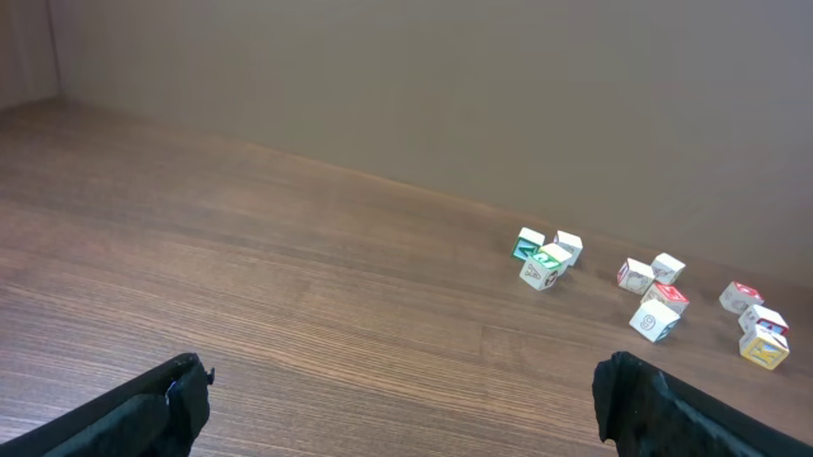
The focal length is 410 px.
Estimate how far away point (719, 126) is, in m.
0.548
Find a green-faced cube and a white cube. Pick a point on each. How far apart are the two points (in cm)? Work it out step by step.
Green-faced cube: at (540, 272), depth ≈ 45.3 cm
White cube: at (653, 321), depth ≈ 42.1 cm
Difference across the image ≈ 11.7 cm
Depth difference = 45.3 - 42.1 = 3.2 cm
Total distance = √(difference across the image² + depth difference²) = √(11.7² + 3.2²) = 12.1 cm
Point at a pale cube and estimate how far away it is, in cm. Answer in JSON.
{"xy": [637, 277], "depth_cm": 49.5}
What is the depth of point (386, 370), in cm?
31.2
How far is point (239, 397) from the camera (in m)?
0.263
